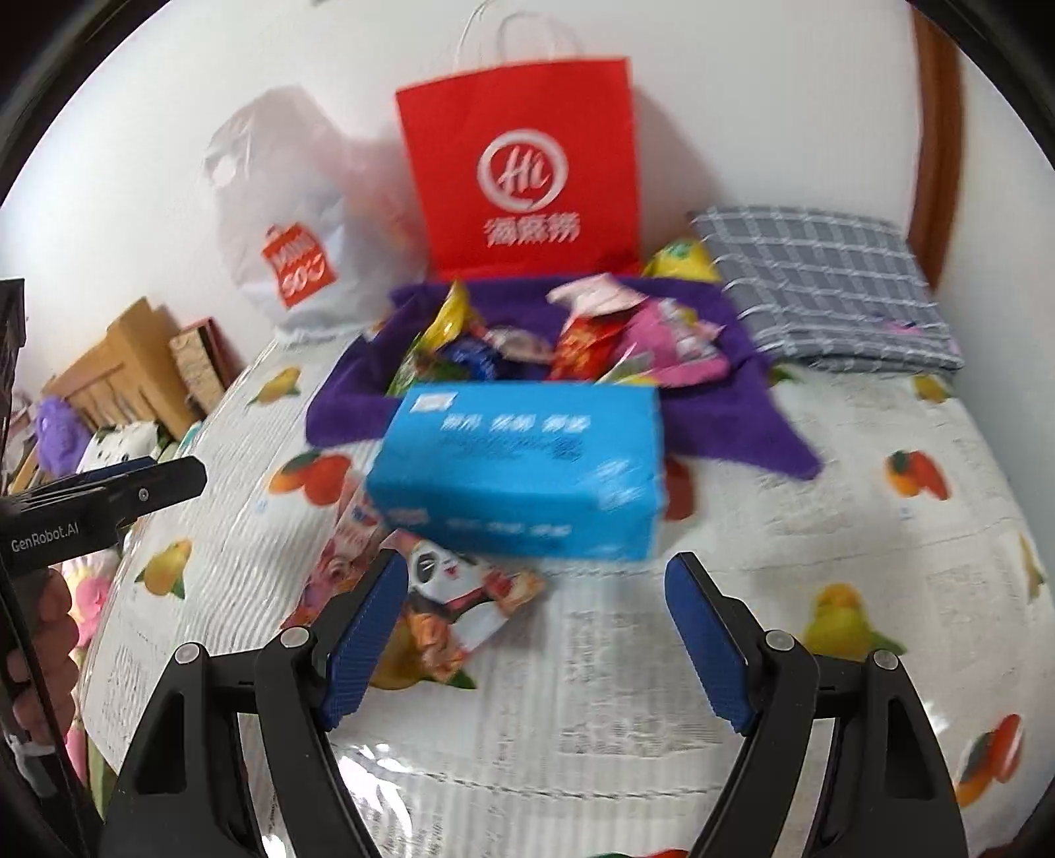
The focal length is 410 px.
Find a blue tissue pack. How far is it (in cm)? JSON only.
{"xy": [529, 468], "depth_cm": 19.4}
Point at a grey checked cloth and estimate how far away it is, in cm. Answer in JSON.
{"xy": [825, 290], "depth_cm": 33.8}
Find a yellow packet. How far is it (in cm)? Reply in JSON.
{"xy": [686, 260], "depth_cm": 38.6}
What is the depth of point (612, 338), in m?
0.285
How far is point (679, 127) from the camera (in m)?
0.347
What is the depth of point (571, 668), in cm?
17.7
